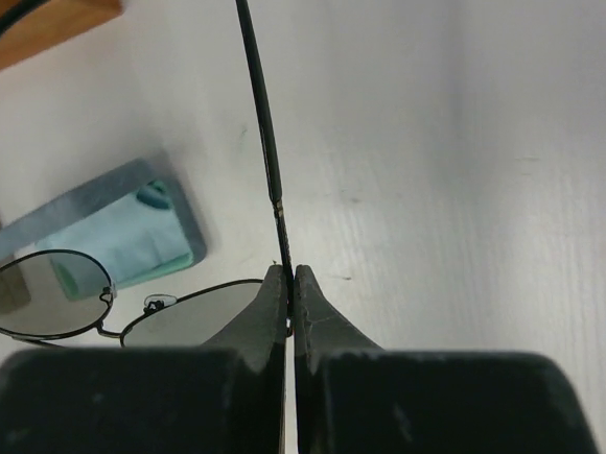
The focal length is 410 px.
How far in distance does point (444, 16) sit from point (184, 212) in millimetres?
199

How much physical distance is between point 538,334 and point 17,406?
9.46 inches

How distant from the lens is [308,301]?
0.348ft

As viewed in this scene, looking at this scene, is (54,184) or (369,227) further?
(54,184)

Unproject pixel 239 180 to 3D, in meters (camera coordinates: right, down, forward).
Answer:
(-0.042, -0.031, 0.268)

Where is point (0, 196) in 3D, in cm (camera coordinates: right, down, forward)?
(-29.3, -2.9, 38.7)

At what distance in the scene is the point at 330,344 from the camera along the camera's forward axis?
0.256ft

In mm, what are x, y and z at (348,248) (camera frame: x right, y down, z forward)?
(28, 13, 249)

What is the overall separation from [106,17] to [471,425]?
0.323m

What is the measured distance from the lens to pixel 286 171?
25.3 centimetres

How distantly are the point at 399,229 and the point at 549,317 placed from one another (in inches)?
3.49

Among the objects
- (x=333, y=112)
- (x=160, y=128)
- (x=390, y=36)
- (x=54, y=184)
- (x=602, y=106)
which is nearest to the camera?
(x=602, y=106)

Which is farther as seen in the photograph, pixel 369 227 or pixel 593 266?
pixel 369 227

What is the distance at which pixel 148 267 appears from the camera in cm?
31.7

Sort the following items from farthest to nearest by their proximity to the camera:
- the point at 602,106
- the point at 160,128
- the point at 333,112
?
the point at 160,128, the point at 333,112, the point at 602,106

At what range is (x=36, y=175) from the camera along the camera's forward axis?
1.170ft

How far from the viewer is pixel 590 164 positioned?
187mm

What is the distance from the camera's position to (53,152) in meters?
0.339

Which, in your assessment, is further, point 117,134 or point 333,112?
point 117,134

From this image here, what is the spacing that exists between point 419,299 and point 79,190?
20.1 cm

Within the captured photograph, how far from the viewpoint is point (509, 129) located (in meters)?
0.197

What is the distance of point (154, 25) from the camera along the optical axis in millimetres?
265

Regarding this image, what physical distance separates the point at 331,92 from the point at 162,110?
0.125 metres
